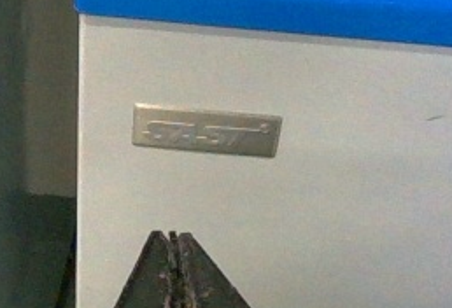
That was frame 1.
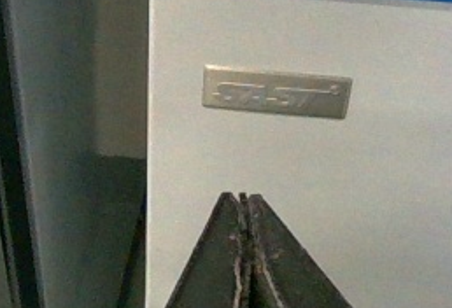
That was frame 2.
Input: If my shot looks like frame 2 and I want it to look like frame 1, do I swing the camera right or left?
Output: right
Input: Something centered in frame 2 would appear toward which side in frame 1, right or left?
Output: left
